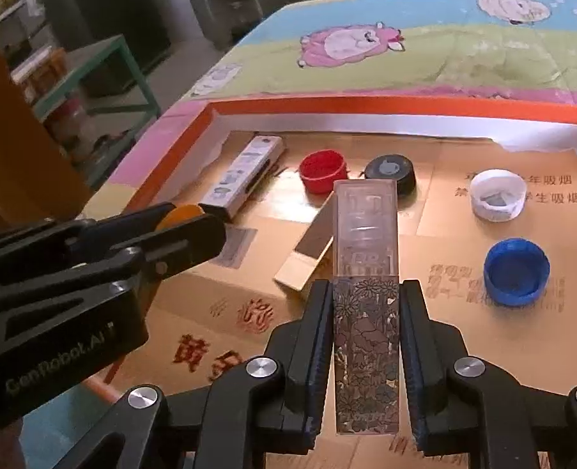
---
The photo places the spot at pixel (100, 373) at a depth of 22 cm.
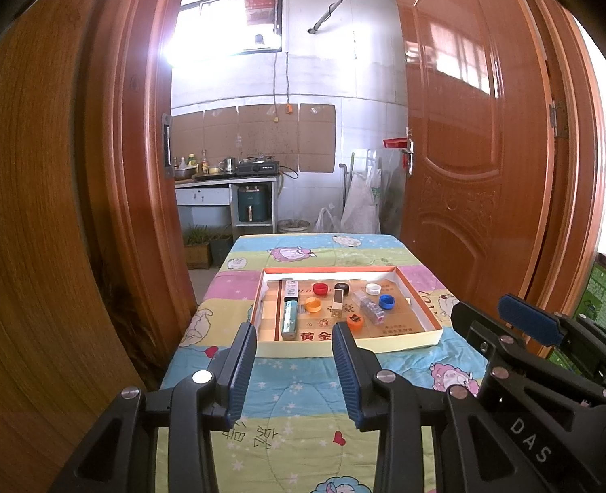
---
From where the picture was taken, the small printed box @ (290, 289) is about 47 cm away.
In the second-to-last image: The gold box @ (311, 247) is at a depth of 19 cm.
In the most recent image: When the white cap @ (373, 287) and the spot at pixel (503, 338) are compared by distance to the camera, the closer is the spot at pixel (503, 338).
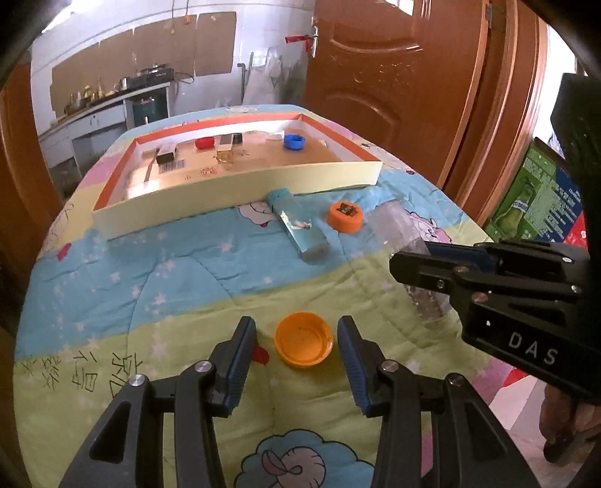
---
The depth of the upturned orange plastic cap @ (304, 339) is 12 cm.
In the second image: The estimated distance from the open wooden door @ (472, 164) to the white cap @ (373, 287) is 60 cm.
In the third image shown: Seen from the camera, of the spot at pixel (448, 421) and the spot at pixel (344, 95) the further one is the spot at pixel (344, 95).
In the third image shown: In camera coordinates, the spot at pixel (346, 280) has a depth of 16 cm.
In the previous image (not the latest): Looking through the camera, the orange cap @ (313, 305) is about 44 cm away.
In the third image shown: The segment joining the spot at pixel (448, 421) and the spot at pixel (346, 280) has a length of 12 cm.
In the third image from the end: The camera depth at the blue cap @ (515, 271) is 16 cm.
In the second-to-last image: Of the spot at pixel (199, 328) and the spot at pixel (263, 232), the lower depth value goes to the spot at pixel (199, 328).
